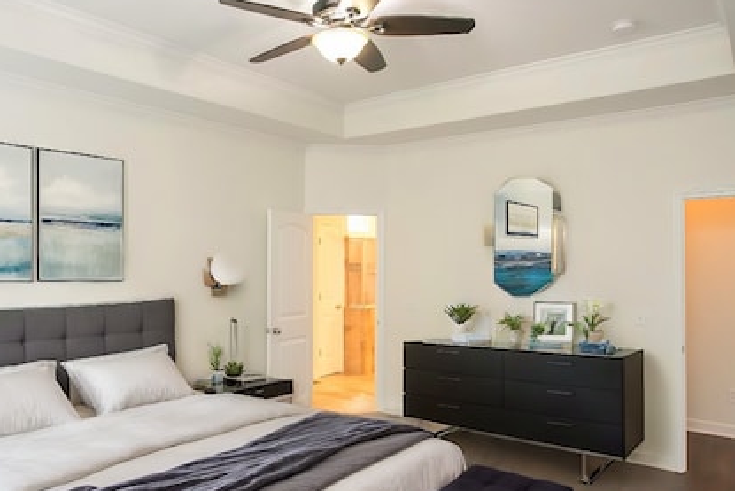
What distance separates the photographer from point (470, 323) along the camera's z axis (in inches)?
224

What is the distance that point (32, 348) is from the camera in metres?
3.71

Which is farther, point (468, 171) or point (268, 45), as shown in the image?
point (468, 171)

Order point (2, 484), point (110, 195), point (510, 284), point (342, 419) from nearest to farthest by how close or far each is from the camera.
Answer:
point (2, 484), point (342, 419), point (110, 195), point (510, 284)

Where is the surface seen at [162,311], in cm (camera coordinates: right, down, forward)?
(-151, 48, 455)

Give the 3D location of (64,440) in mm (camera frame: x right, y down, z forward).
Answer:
(-1449, 933, 2921)

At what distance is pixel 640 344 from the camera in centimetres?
502

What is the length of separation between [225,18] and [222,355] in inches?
105

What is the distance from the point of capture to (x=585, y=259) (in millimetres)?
5252

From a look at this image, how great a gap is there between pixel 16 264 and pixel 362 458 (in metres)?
2.45

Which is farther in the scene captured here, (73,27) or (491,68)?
(491,68)

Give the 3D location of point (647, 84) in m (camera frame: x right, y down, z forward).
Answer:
(1.80, -1.05, 4.32)

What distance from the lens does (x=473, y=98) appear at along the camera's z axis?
501 centimetres

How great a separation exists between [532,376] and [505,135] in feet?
6.70

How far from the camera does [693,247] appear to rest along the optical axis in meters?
6.05

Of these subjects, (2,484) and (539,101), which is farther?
(539,101)

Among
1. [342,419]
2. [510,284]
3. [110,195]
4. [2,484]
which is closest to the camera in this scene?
[2,484]

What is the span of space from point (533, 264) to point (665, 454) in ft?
5.46

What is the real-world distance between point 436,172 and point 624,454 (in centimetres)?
277

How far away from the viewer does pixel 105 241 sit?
4.25 m

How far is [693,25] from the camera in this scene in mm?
3985

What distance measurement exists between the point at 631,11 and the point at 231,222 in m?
3.24

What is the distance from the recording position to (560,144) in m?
5.34
